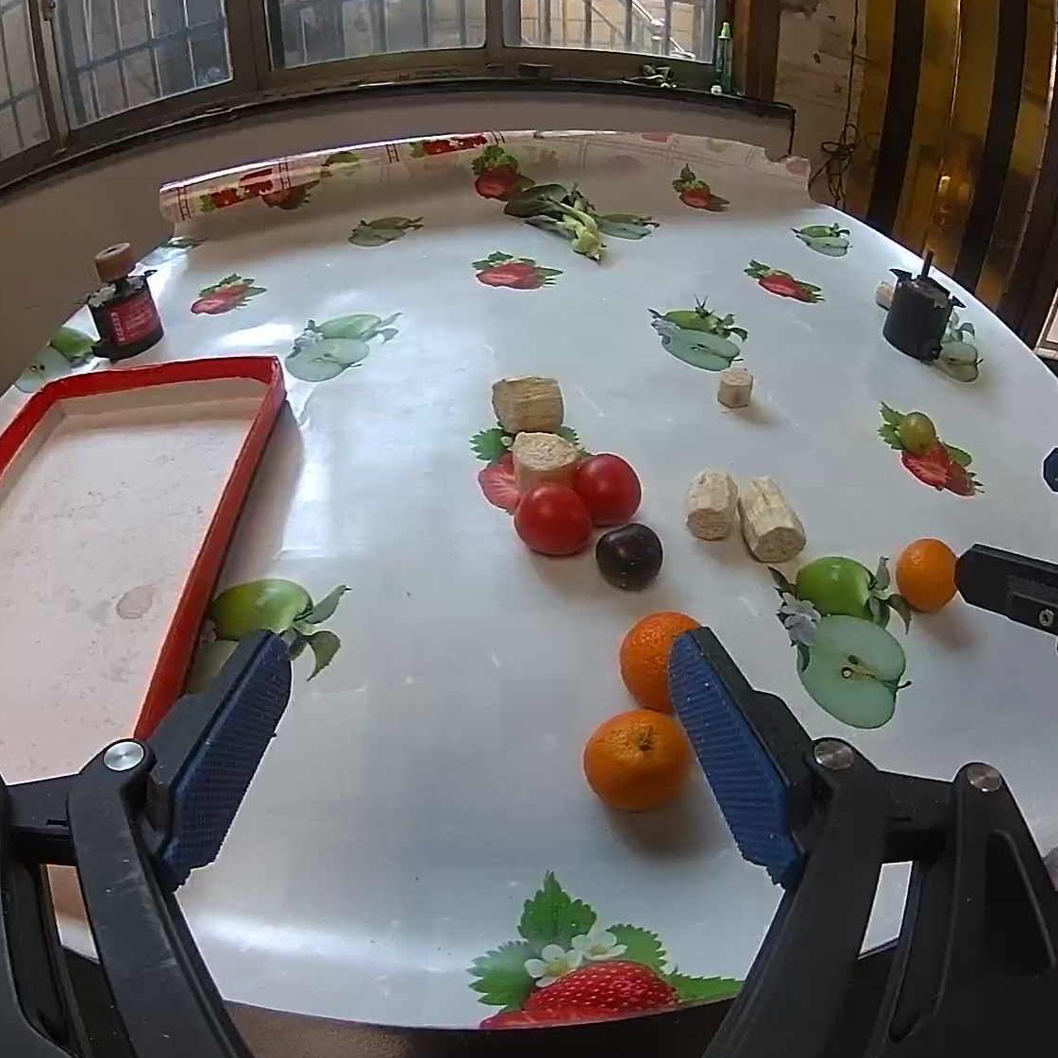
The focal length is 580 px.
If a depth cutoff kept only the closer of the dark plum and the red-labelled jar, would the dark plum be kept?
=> yes
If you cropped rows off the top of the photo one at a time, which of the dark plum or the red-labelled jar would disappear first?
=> the red-labelled jar
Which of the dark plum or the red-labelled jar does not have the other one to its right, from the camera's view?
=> the dark plum
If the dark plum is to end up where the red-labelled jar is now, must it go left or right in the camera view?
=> left
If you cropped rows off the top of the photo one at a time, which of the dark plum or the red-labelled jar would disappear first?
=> the red-labelled jar
